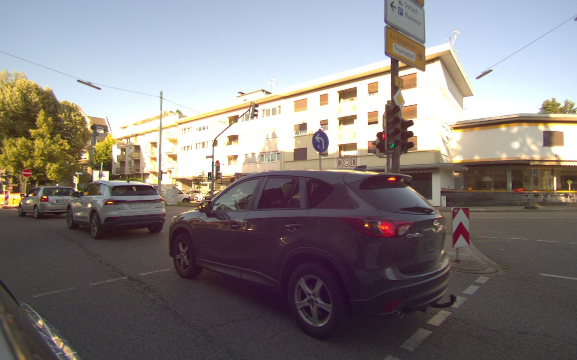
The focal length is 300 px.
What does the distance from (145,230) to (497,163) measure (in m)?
28.4

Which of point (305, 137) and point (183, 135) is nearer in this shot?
point (305, 137)

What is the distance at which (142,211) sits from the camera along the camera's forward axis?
8.35m

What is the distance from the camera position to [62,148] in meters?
42.6

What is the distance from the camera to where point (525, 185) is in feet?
100.0

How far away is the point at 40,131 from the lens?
42.1 m

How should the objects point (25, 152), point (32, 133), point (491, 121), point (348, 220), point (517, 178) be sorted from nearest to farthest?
1. point (348, 220)
2. point (491, 121)
3. point (517, 178)
4. point (25, 152)
5. point (32, 133)

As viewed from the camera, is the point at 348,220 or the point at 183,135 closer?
the point at 348,220

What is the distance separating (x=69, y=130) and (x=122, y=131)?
2199cm

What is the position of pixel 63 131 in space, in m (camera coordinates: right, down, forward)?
(-33.50, -7.04, 45.57)

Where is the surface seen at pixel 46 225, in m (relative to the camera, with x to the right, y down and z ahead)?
(-9.58, 1.84, 12.10)

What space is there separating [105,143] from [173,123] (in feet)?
101

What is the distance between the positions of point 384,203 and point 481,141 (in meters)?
29.6

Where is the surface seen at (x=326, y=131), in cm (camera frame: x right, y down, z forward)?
(495, -533, 3489)

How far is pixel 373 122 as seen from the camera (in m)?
28.8

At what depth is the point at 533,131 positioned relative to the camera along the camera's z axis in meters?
25.1

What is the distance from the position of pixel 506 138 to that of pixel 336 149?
48.0 feet

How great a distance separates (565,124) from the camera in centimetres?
2528

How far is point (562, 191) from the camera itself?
97.9 ft

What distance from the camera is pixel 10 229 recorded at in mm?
11048

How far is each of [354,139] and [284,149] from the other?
8980 millimetres

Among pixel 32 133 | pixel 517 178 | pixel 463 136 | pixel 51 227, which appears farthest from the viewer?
pixel 32 133

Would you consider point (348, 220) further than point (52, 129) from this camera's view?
No
